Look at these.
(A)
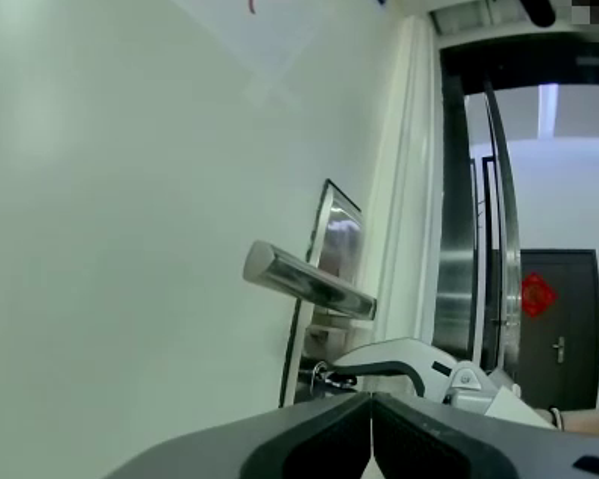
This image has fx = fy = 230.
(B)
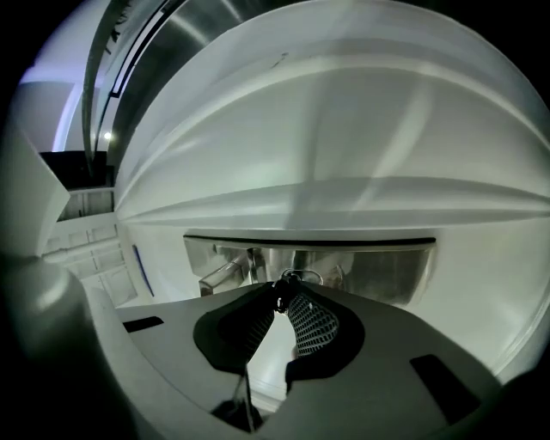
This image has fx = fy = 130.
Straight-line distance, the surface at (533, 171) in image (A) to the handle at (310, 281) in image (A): 3187 mm.
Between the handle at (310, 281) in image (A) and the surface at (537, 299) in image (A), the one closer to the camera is the handle at (310, 281) in image (A).
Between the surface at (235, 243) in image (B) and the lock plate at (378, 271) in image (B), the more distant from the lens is the surface at (235, 243) in image (B).
